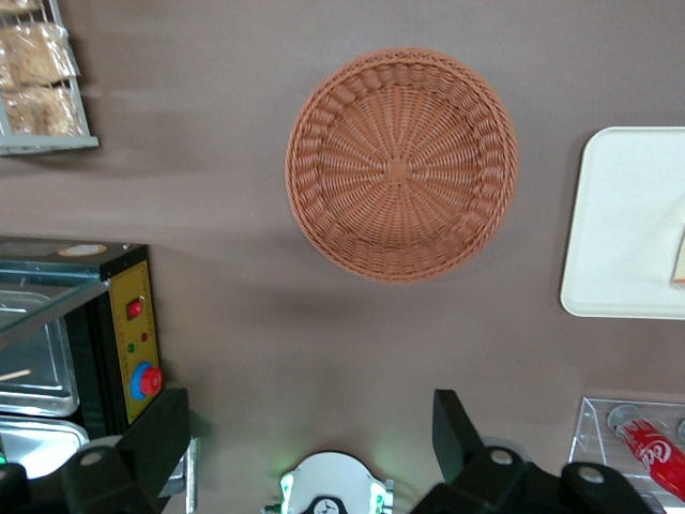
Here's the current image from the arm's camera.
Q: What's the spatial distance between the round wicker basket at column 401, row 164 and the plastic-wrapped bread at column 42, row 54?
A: 49.2 cm
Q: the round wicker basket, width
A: 28.9 cm
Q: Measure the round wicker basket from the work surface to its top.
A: 5.9 cm
